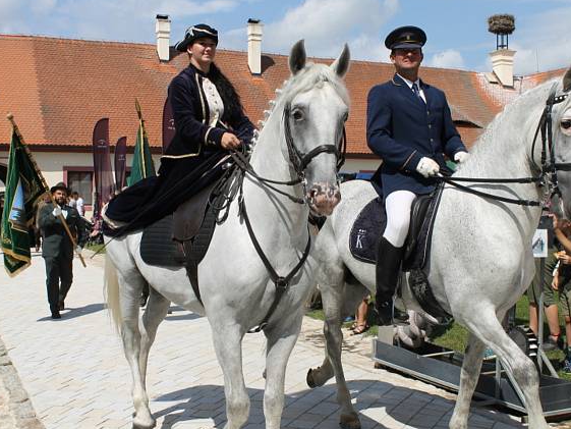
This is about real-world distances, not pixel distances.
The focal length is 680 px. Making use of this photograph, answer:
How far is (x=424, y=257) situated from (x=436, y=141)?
110 cm

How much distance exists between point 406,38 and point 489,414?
137 inches

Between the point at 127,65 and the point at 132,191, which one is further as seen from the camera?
the point at 127,65

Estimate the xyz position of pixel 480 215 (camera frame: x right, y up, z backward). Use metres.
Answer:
(1.36, -0.01, -4.77)

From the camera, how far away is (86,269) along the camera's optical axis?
19257mm

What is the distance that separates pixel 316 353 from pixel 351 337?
4.45ft

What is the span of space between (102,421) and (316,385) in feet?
6.49

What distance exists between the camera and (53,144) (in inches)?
1211

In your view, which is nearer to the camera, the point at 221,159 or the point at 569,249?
the point at 221,159

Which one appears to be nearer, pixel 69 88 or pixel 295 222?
pixel 295 222

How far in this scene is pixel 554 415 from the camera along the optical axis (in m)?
5.98

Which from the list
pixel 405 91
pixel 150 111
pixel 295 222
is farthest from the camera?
pixel 150 111

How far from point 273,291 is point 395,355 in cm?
348

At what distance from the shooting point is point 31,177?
398 inches

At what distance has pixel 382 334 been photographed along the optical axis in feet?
27.6

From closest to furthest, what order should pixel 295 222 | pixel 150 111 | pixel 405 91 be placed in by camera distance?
pixel 295 222, pixel 405 91, pixel 150 111

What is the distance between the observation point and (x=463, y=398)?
5.15 metres

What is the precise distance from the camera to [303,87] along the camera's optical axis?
4009 mm

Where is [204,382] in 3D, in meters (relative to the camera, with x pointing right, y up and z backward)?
(-0.88, -1.81, -7.33)

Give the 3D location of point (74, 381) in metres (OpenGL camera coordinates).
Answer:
(-2.35, -1.86, -7.52)

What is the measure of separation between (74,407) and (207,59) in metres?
3.64

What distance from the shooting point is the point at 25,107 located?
105ft

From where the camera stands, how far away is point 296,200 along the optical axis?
14.1 ft
